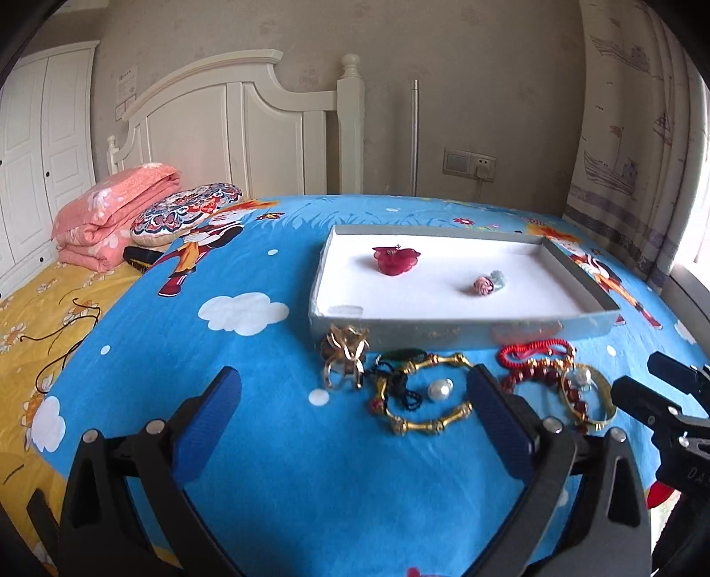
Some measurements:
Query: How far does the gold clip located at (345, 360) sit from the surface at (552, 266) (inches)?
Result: 12.2in.
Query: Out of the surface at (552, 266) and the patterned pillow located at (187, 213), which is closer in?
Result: The surface at (552, 266).
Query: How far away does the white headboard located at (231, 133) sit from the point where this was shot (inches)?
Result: 33.3in.
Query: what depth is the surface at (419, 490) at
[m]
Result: 0.109m.
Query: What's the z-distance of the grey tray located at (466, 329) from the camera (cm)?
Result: 17.8cm.
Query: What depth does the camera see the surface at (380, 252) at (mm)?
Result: 275mm.
